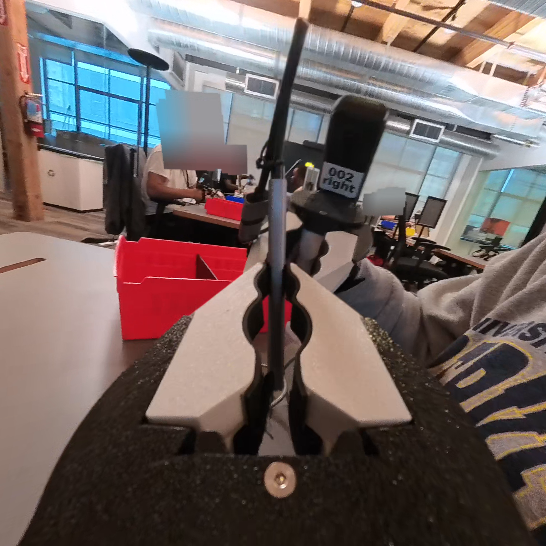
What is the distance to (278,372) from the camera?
0.136 metres

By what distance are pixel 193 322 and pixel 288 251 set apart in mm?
165

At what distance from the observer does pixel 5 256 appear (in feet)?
1.837

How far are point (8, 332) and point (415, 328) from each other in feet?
1.771

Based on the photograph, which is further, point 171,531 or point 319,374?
point 319,374

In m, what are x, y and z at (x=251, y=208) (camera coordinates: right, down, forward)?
(-0.012, -0.036, 0.157)

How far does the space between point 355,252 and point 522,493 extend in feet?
0.618

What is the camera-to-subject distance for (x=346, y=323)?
3.61 inches

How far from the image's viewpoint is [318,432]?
0.235 ft

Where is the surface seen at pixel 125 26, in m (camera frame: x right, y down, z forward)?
(-2.093, -3.474, 4.147)

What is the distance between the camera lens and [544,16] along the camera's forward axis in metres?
2.199

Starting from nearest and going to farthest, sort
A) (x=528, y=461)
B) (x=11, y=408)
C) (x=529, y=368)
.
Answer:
(x=528, y=461) < (x=529, y=368) < (x=11, y=408)

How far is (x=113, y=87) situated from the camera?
5.129 meters

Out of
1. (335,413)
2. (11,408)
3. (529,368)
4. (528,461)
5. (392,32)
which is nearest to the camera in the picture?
(335,413)

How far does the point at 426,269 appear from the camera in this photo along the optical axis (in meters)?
2.651

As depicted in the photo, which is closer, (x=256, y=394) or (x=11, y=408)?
(x=256, y=394)

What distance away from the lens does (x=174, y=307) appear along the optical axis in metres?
0.384

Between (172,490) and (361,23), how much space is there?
576.3 cm

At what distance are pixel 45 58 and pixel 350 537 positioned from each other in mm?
6854

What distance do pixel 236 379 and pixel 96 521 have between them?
0.122 feet

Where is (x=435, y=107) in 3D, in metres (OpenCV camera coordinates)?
(2.733, -2.744, 4.698)

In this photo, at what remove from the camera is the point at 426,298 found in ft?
1.293

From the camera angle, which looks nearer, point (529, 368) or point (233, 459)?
point (233, 459)
